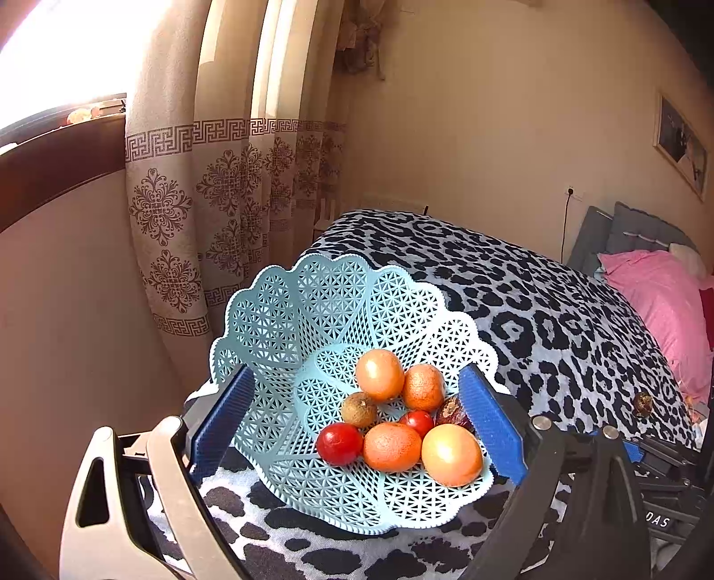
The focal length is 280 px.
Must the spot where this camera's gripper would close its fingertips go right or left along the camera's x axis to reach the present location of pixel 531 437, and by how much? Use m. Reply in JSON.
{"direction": "right", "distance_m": 0.054}

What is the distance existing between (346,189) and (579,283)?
4.818 feet

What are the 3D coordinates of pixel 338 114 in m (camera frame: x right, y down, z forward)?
(-0.092, -1.009, 1.322)

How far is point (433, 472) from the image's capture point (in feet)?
0.435

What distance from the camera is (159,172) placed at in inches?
13.93

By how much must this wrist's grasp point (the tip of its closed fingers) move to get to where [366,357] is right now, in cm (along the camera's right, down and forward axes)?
(0.9, 1.4, 7.0)

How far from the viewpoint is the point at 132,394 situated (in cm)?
46.8

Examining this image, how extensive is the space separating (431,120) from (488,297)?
1.433 meters

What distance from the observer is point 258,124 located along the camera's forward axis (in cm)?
60.6

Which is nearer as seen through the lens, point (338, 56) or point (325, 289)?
point (325, 289)

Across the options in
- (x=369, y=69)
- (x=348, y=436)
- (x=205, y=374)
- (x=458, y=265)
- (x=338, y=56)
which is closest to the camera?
(x=348, y=436)

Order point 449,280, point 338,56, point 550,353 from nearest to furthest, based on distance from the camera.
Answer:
point 550,353 < point 449,280 < point 338,56

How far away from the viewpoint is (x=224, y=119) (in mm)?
432

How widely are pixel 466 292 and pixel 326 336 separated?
21.7cm

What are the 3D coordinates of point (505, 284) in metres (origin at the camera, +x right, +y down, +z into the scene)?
(0.239, -0.012, 0.390)

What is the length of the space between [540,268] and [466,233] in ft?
0.583

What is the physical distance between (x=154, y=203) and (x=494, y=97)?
1729 millimetres

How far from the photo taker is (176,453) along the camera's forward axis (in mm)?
56

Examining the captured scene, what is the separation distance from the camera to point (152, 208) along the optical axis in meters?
0.383

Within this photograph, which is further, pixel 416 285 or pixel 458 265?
pixel 458 265

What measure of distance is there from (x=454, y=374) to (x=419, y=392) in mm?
53

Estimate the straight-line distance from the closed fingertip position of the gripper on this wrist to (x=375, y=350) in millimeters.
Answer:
78

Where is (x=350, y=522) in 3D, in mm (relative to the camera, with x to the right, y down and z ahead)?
(-2, 107, 95)

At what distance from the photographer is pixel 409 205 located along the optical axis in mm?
1642

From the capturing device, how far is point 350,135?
1474 millimetres

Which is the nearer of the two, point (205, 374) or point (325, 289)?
point (325, 289)

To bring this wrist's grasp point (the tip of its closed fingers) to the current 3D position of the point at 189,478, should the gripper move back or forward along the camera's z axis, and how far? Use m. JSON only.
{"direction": "back", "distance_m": 0.081}
